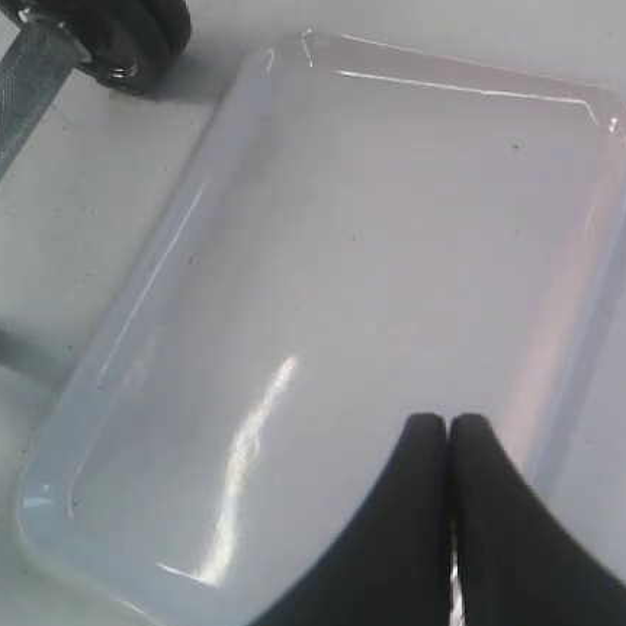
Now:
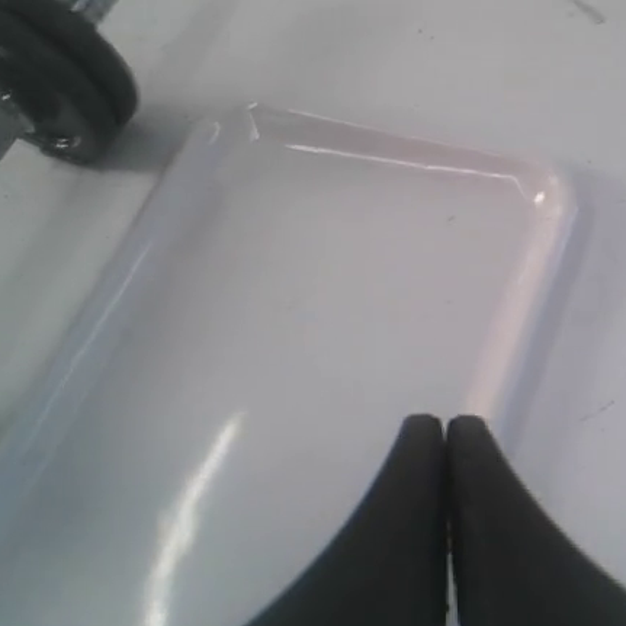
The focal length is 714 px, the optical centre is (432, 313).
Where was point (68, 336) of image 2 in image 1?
[132, 267]
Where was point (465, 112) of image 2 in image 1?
[529, 34]
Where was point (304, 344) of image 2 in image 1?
[363, 277]
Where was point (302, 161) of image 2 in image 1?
[359, 89]
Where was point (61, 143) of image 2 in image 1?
[117, 72]
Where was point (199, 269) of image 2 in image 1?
[257, 201]
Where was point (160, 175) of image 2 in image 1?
[215, 107]
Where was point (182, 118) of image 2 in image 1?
[236, 46]
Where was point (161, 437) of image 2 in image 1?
[225, 368]
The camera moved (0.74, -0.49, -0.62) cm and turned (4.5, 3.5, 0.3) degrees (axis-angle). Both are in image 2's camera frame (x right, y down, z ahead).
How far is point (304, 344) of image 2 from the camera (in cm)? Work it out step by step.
In image 1: (363, 277)
Lens distortion: small
Corrected for the turn = (363, 277) rotated by (-4.5, -3.5, -0.3) degrees = (319, 334)
Shift in x = 319 − 304 = 15 px
Pixels from centre = 319 − 432 = -113 px
Depth = (focal length × move right − pixels from centre × move ahead) ÷ shift = (714 × 0.74 − (-113) × (-0.62)) ÷ 15 = (528.36 − 70.06) ÷ 15 = 458.3 ÷ 15 = 30.6 cm
